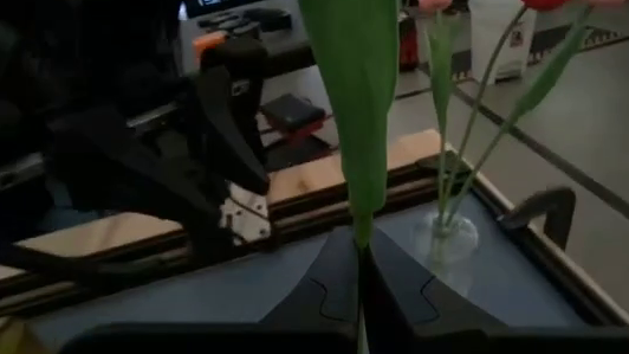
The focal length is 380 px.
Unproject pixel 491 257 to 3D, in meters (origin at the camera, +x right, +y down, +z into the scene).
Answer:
(0.204, 0.093, 0.439)

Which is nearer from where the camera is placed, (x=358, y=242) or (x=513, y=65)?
(x=358, y=242)

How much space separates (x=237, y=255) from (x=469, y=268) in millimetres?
292

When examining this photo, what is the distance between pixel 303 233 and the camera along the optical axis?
524mm

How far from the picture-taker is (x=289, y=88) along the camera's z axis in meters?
2.961

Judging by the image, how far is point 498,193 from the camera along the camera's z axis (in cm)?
49.7

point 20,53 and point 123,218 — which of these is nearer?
point 20,53

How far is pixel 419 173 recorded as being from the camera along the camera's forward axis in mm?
572

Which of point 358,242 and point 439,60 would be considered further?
point 439,60

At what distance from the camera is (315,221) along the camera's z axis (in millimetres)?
529

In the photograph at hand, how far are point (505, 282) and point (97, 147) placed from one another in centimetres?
40.5

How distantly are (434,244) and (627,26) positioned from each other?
364.9 cm

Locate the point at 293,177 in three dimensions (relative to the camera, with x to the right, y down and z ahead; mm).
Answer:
(-34, 0, 644)

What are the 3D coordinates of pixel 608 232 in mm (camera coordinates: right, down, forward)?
(1124, 213, 1433)

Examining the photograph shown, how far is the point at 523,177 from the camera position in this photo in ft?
5.749

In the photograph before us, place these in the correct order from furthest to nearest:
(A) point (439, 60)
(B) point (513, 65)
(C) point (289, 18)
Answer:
1. (B) point (513, 65)
2. (C) point (289, 18)
3. (A) point (439, 60)

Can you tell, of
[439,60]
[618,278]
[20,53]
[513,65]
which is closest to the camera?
[20,53]

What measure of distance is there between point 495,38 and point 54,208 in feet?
8.865

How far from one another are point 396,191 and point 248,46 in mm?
356

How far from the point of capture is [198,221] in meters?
0.186

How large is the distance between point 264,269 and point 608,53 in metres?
3.152

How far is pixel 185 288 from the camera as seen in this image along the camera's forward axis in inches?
19.38

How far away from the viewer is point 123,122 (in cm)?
18.9
